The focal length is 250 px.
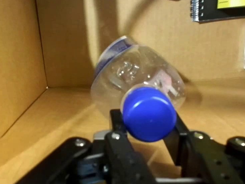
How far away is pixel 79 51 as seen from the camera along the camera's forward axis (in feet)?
1.16

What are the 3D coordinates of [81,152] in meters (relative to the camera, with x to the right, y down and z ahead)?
(-0.019, 0.028, 0.110)

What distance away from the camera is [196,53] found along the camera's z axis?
0.36 meters

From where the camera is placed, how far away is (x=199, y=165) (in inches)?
4.08

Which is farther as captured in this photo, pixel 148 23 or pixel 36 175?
pixel 148 23

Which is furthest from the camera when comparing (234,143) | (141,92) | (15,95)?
(15,95)

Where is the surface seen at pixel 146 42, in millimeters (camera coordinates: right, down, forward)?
(34, -71, 355)

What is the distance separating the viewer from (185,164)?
0.429ft

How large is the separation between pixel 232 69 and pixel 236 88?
5.5 cm

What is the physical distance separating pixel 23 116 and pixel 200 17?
0.26 meters

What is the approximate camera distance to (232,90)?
1.069ft

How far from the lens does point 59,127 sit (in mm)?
221

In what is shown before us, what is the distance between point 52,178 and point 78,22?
0.936ft

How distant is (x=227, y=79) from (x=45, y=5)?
281 mm

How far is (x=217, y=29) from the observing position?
1.167 ft

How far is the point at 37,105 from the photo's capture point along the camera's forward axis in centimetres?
28.5

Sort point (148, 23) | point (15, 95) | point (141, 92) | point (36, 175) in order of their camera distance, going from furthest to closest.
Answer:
point (148, 23), point (15, 95), point (141, 92), point (36, 175)

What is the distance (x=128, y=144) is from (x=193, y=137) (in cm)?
3.6

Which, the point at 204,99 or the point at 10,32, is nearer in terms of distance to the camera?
the point at 10,32

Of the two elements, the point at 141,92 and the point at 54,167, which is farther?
the point at 141,92

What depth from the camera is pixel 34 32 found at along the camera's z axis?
1.051 ft

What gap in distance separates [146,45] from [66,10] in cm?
12.2

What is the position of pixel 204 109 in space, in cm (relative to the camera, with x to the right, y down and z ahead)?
(8.3, 1.8, 26.1)
